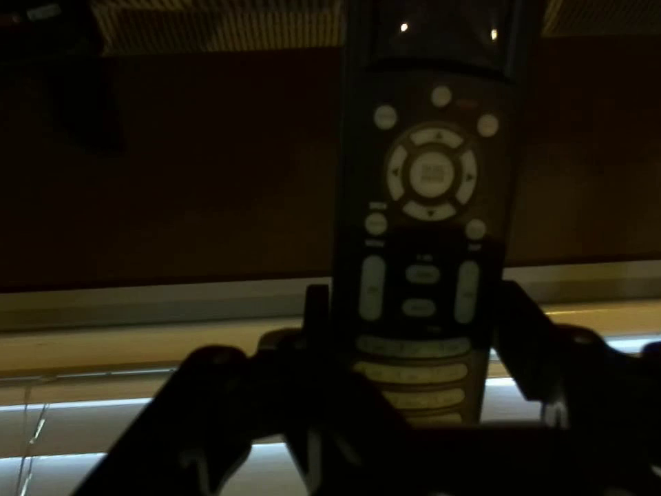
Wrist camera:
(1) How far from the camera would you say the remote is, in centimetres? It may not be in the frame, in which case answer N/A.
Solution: The camera is 13.3 cm from the remote.
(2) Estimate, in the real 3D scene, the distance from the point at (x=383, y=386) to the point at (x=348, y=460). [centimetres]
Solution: Roughly 6.0 cm.
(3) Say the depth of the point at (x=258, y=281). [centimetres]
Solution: The point at (x=258, y=281) sits about 44.0 cm away.
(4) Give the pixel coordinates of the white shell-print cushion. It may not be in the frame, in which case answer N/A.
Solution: N/A
